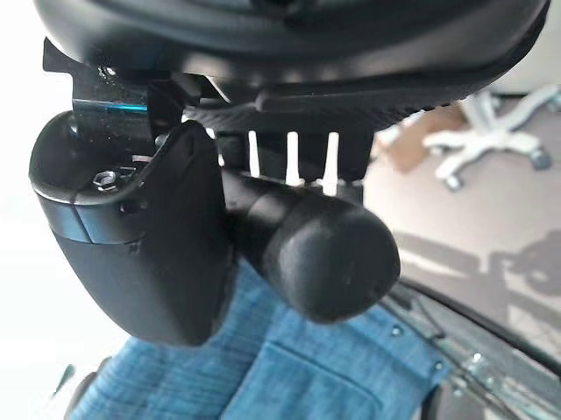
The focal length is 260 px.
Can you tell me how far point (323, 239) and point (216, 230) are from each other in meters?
0.030

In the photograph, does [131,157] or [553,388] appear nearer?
[131,157]

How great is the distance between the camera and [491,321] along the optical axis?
0.333m

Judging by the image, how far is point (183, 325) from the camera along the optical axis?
0.225ft

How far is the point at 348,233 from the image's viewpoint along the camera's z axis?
0.221 ft

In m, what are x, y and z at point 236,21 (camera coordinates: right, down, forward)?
(-0.008, -0.033, 0.044)

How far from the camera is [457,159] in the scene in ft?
3.664

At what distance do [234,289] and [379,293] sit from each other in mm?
44

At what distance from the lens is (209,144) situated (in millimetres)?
66

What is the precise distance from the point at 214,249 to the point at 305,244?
2.6 centimetres

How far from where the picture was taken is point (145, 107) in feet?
0.170

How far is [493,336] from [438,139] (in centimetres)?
113.6

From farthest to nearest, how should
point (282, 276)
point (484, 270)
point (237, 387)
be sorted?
1. point (484, 270)
2. point (237, 387)
3. point (282, 276)

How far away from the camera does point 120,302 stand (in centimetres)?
6.4

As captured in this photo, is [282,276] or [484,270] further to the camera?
[484,270]

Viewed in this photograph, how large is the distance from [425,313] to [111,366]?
35.4 centimetres

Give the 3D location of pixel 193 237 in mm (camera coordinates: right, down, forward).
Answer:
(-22, 5, 66)

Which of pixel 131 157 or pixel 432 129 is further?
pixel 432 129

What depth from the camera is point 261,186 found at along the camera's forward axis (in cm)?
8.9

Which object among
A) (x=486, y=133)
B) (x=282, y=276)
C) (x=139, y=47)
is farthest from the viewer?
(x=486, y=133)

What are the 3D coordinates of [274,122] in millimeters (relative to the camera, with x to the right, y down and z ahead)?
(-2, -27, 75)

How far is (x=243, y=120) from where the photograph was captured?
0.076 metres
